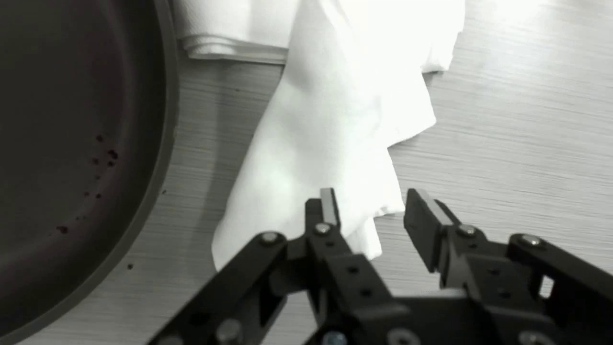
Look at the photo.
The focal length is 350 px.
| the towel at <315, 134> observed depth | 226 millimetres |
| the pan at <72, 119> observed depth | 227 millimetres |
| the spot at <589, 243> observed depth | 303 millimetres |
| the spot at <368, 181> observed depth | 241 millimetres |
